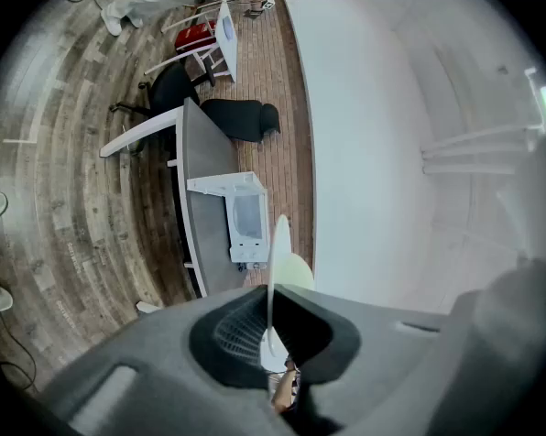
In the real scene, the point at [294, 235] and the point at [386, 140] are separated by 134.2 centimetres, point to point.
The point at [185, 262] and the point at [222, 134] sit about 144.7 centimetres from each other.
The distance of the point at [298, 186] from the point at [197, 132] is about 94.7 centimetres.
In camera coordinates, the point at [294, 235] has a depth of 135.4 centimetres.
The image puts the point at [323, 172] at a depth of 111.3 centimetres.
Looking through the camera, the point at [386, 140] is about 103.9 centimetres away.
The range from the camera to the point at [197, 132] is 52.0 centimetres.
